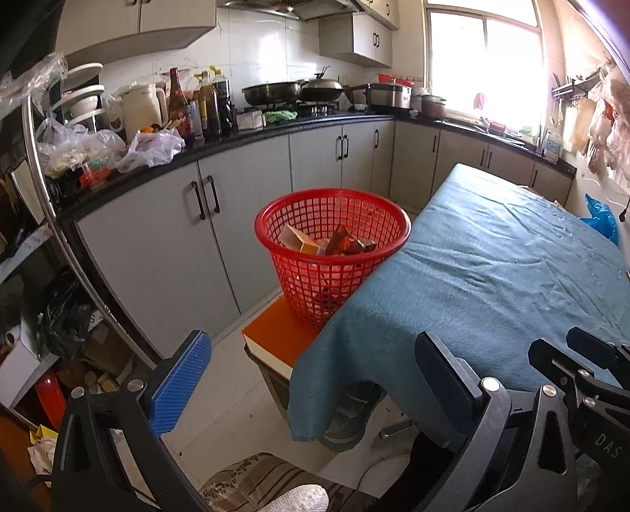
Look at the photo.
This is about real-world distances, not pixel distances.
dist the spot at pixel (274,109) to the spot at pixel (367,186)	82 centimetres.
dist the spot at pixel (301,315) to the spot at pixel (124,331)	65 centimetres.
dist the spot at pixel (420,412) to the spot at pixel (266,422)	74 centimetres.
the spot at pixel (266,422) distance from viewpoint	71 centimetres.
